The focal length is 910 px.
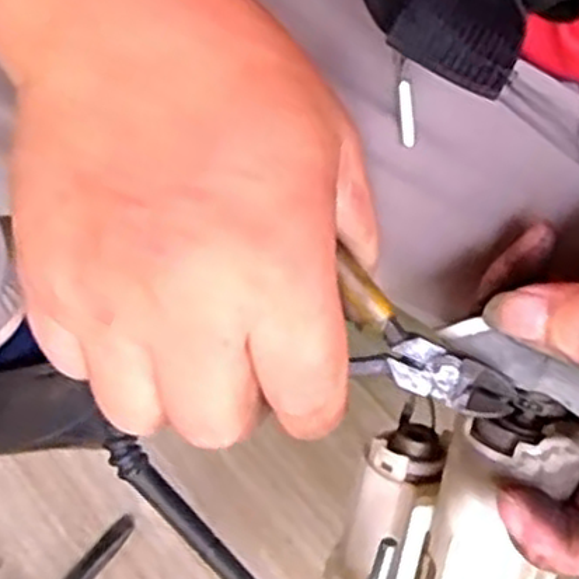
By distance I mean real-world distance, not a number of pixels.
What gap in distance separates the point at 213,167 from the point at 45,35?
0.055m

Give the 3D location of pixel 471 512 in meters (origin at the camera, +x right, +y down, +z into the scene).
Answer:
(0.054, 0.066, 0.263)

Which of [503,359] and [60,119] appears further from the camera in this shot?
[503,359]

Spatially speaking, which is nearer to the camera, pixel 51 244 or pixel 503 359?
pixel 51 244

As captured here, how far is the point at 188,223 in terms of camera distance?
213mm

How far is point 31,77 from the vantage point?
0.770 ft

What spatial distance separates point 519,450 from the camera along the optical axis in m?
0.252

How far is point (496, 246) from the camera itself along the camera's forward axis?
0.314 metres

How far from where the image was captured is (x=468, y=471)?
0.262m

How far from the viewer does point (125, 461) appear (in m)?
0.270

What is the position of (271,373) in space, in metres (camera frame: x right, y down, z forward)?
(-0.005, 0.022, 0.234)

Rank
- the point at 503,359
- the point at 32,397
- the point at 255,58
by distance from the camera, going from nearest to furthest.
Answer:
the point at 255,58
the point at 503,359
the point at 32,397

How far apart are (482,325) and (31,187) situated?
0.130 m

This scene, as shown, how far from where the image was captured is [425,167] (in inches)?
12.18

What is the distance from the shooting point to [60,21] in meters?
0.226

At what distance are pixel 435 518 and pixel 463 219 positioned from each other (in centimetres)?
10.3

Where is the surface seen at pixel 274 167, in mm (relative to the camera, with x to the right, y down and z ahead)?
(-3, -29, 217)

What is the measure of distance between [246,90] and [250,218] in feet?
0.105

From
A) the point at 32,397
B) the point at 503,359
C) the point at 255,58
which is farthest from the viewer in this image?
the point at 32,397

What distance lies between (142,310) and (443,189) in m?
0.132

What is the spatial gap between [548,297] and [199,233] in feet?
0.326

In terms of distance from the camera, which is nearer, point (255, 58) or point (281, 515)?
point (255, 58)

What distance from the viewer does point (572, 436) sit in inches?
10.02
